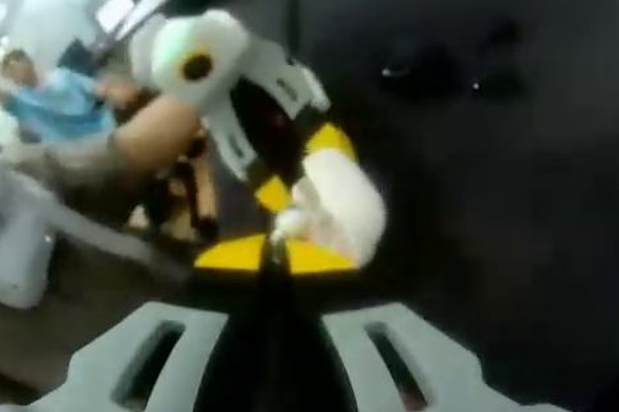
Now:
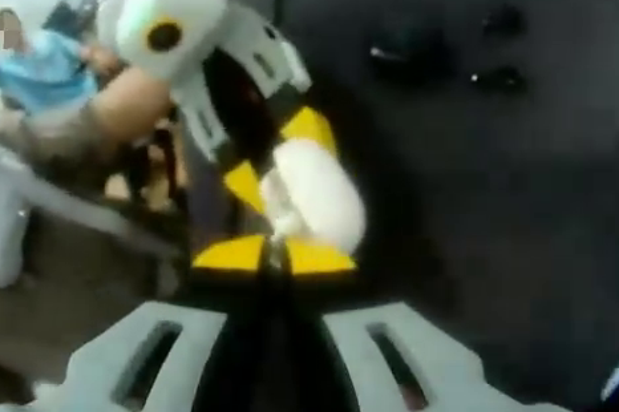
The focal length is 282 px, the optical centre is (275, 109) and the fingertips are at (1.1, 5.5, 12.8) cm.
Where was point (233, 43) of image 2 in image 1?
[257, 71]
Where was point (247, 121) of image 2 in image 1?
[273, 142]
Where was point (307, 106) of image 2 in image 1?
[328, 124]
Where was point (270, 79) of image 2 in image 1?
[293, 101]
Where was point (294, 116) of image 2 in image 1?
[316, 133]
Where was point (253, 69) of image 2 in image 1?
[277, 94]
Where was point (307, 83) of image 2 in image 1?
[326, 103]
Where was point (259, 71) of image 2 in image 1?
[283, 95]
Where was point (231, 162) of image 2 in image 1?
[261, 179]
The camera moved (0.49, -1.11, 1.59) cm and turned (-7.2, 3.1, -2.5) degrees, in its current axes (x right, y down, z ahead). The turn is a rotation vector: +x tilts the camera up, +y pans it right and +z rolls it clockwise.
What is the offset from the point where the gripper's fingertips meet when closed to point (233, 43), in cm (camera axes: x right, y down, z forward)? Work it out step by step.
Match in image 1: (257, 71)
Lens distortion: too large to triangulate
Depth ≈ 18.7 cm
Right of the camera ≈ -2.9 cm
Down from the camera ≈ -4.5 cm
Offset = (right, down, depth) - fingertips = (-2.9, -4.5, 18.7) - (1.1, 5.5, 12.8) = (-4.0, -10.0, 5.9) cm
Would the fingertips close on that exact spot? no
